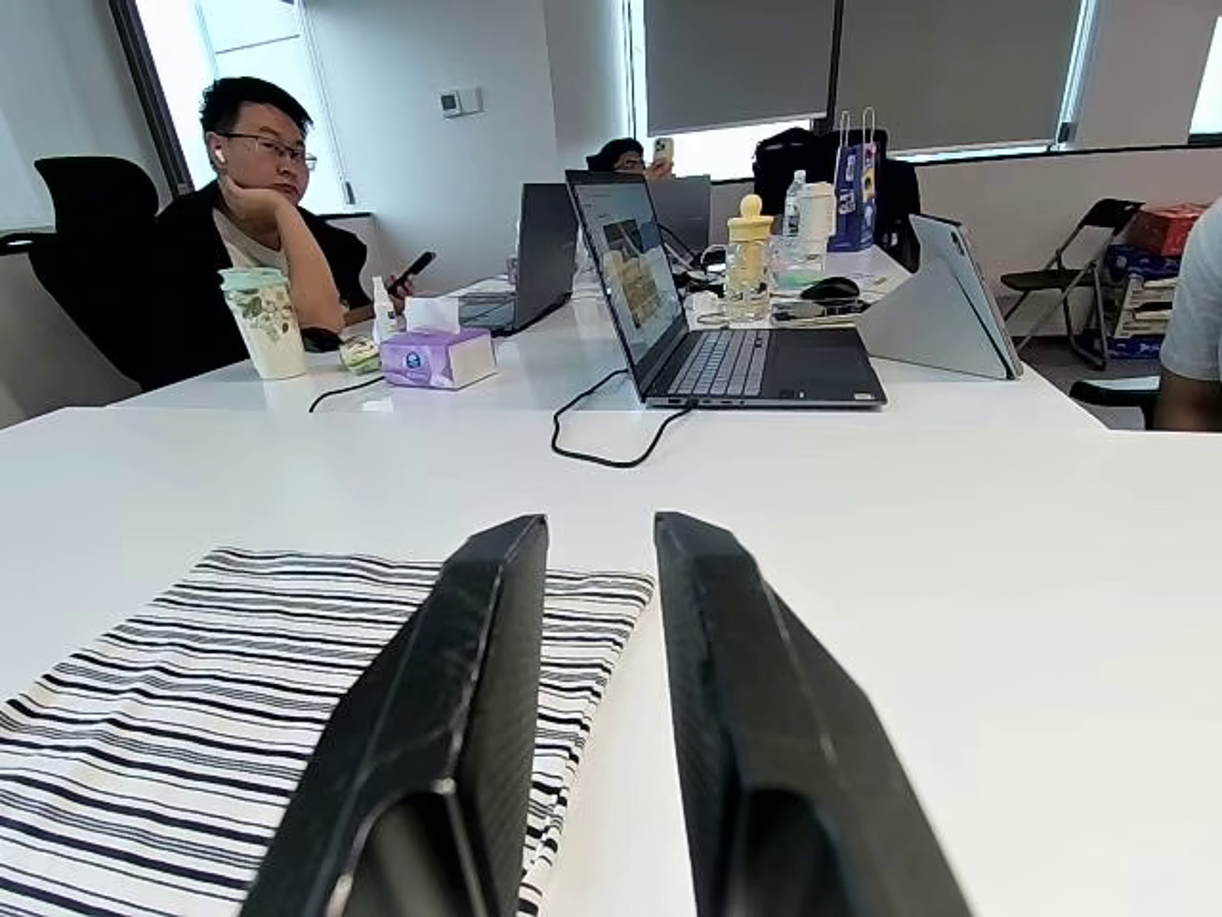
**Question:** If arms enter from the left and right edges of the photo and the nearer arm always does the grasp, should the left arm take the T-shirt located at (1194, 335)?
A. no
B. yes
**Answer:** A.

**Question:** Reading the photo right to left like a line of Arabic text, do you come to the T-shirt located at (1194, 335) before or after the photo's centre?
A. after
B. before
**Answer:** B.

